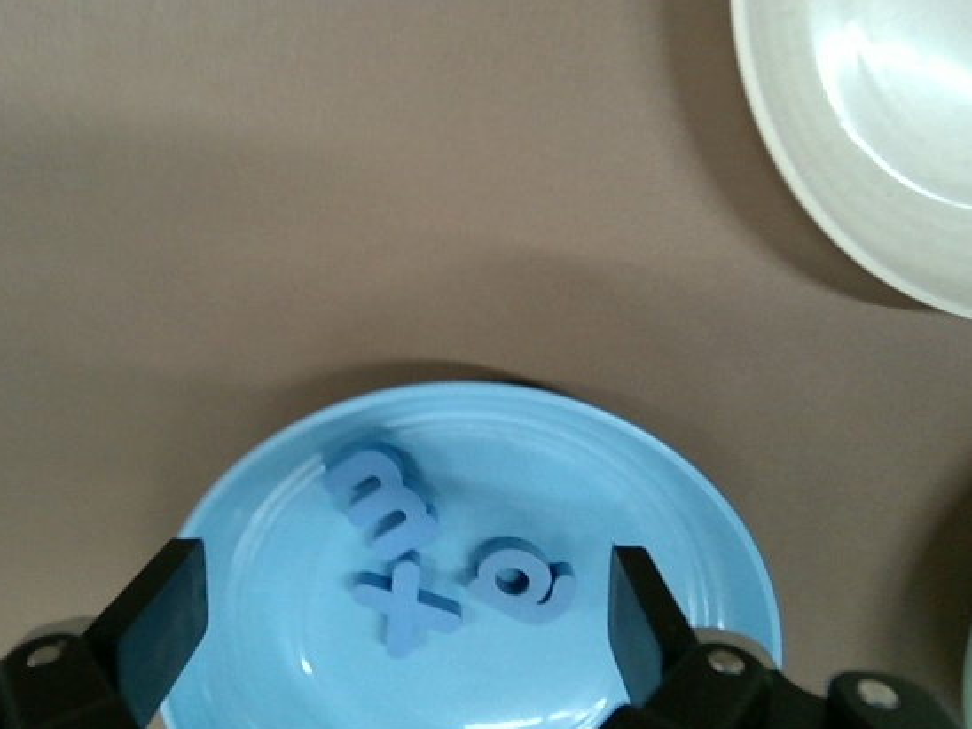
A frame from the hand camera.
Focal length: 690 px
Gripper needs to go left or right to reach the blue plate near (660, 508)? Confirmed: right.
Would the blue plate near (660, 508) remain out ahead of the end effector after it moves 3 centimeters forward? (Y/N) Y
